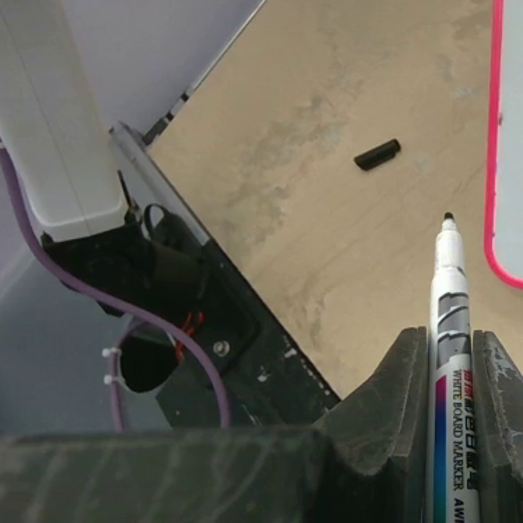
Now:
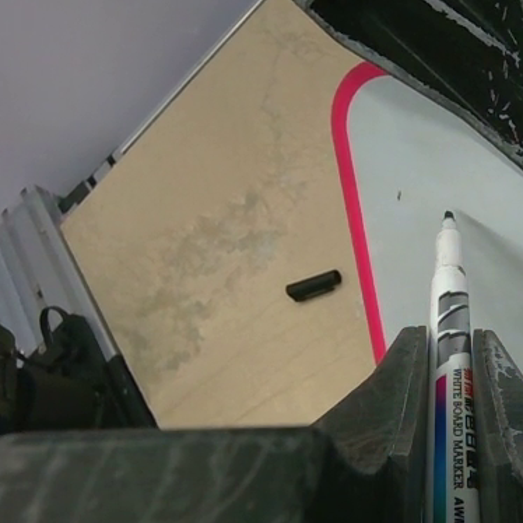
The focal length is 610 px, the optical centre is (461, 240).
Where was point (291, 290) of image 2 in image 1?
[358, 160]
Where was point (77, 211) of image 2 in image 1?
[160, 140]
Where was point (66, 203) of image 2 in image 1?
[148, 137]
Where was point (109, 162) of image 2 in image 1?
[183, 99]
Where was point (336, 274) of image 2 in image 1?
[396, 143]
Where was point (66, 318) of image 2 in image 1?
[166, 214]
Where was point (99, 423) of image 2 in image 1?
[204, 287]
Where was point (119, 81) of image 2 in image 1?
[189, 27]
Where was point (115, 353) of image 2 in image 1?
[208, 238]
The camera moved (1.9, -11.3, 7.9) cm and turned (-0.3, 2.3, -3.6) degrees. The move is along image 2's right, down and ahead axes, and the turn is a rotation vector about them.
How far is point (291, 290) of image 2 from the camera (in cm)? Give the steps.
Same point in image 1: (358, 160)
Lens distortion: small
Corrected for the turn = (358, 160) rotated by (0.3, -2.3, 3.6) degrees = (338, 149)
Disparity in y = 149 - 290 = -141 px
Pixels from centre = 149 - 240 = -91 px
Depth = (focal length × move down - pixels from centre × move ahead) / disparity = (610 × (-11.3) - (-91) × 7.9) / (-141) = (-6893 - (-718.9)) / (-141) = -6174.1 / (-141) = 43.8 cm
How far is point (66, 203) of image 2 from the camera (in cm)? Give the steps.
Same point in image 1: (148, 137)
Lens distortion: too large to triangulate
Depth by eye ≈ 63.8 cm
